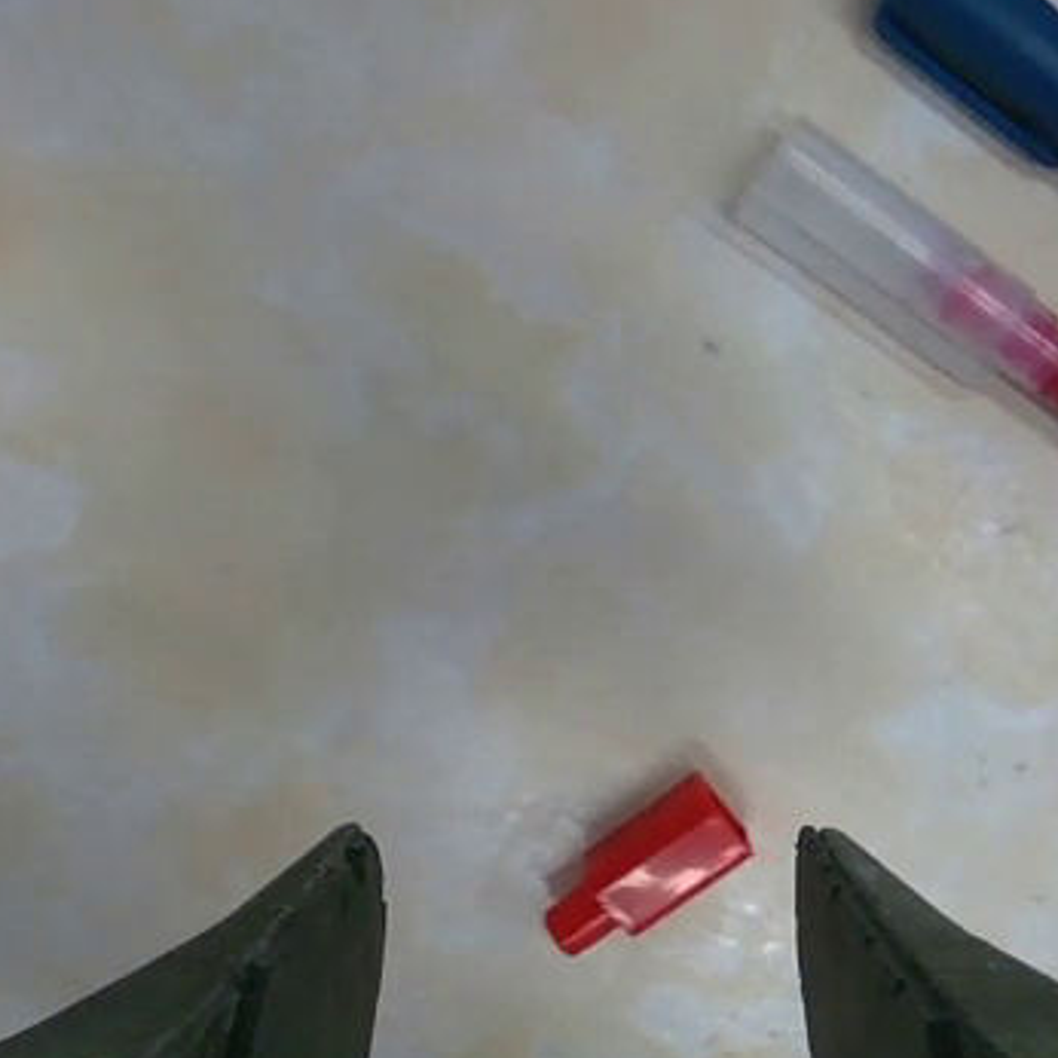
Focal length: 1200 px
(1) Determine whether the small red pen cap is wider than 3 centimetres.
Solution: no
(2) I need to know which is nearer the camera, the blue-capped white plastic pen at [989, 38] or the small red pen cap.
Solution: blue-capped white plastic pen
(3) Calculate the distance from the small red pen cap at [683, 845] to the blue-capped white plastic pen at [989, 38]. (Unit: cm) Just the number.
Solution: 11.4
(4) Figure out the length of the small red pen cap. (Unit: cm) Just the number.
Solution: 3.4
